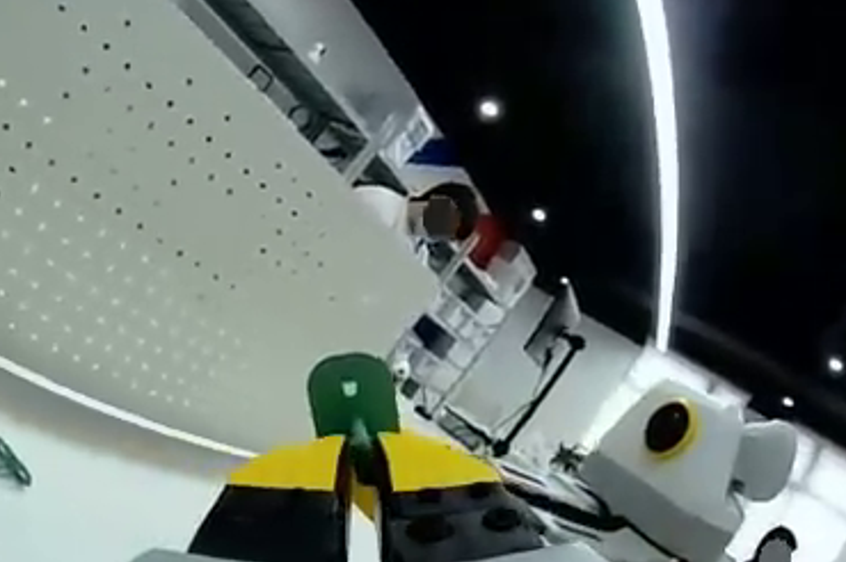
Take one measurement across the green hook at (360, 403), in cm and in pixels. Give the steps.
Actual span: about 2.4 cm
Opposite edges: (309, 410), (396, 399)
Span in pixels = sqrt((396 - 309)^2 + (410 - 399)^2) = 88 px
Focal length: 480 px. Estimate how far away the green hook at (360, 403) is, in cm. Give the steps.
Distance from the camera = focal length * actual span / span in pixels = 480 * 2.4 / 88 = 13.1 cm
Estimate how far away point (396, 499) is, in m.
0.07
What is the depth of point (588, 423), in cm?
487.7
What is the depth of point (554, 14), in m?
2.56
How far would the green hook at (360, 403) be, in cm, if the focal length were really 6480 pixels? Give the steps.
Distance from the camera = focal length * actual span / span in pixels = 6480 * 2.4 / 88 = 176.7 cm
